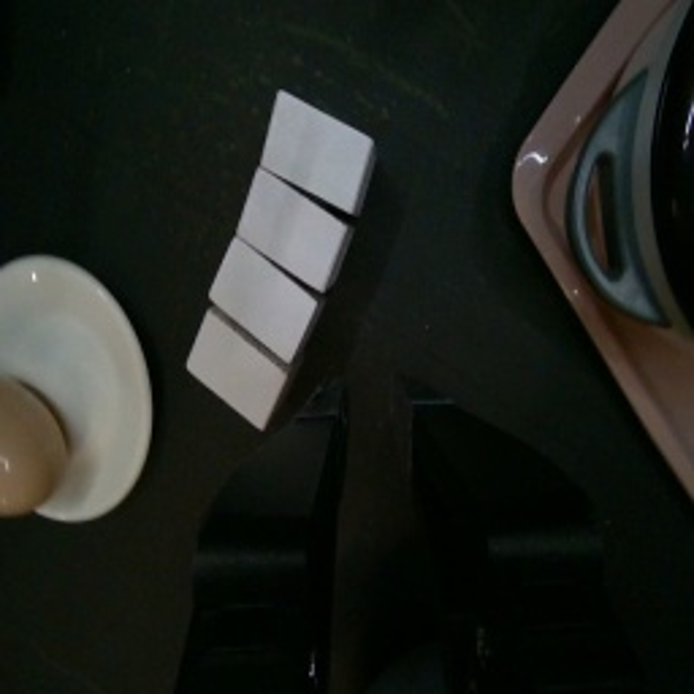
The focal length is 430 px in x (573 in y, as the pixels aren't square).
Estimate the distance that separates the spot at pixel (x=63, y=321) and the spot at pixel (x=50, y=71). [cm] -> 8.5cm
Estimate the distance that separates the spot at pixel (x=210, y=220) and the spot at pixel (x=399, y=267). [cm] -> 8.6cm
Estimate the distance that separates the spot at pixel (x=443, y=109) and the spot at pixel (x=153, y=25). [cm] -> 12.6cm
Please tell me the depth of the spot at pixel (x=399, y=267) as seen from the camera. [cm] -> 18.3cm
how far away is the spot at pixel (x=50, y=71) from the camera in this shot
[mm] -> 191mm
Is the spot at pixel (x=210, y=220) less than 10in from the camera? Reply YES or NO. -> YES
